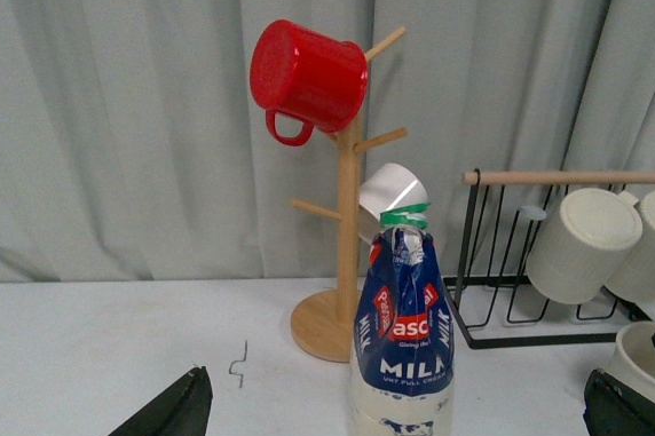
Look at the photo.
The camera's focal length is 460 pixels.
right of the claw: the small white cup near (392, 188)?
yes
can u tell if the wooden mug tree near (321, 320) is left or right of gripper
left
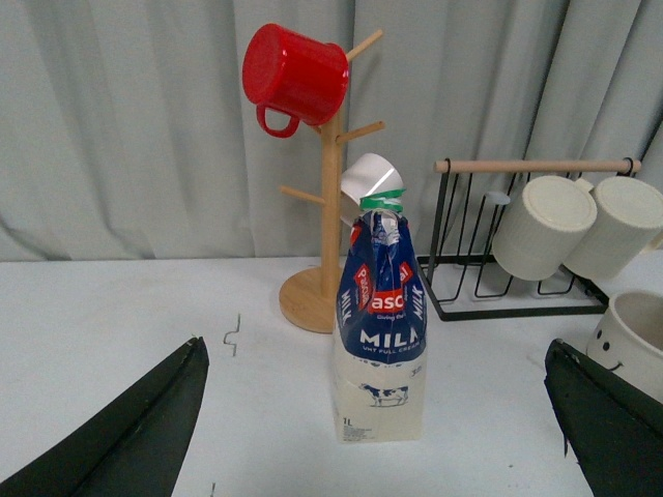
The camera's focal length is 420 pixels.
right of the claw: the small white cup near (371, 175)?
yes
can u tell if the wooden mug tree near (307, 295) is left or right of gripper
left
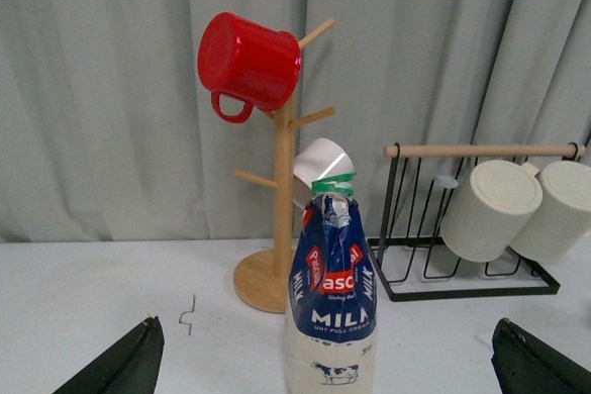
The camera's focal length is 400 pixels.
right of the claw: the wooden mug tree near (260, 278)?
no
can u tell if the small white cup near (322, 160) is left or right of gripper
right
